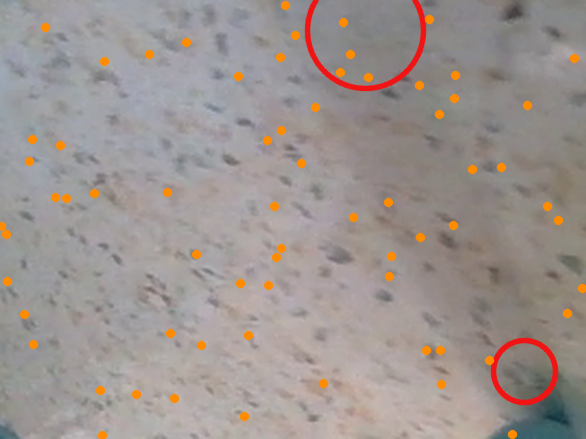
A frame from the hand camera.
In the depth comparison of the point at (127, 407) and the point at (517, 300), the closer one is the point at (517, 300).
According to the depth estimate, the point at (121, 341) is 18.6 cm from the camera.
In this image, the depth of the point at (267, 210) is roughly 12.2 cm.
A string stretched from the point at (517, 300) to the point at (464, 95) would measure 2.6 cm.
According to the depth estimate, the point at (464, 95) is 8.6 cm from the camera.
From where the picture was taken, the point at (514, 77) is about 8.0 cm away.
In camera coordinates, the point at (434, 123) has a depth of 9.1 cm.
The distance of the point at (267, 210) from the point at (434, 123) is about 3.7 cm.
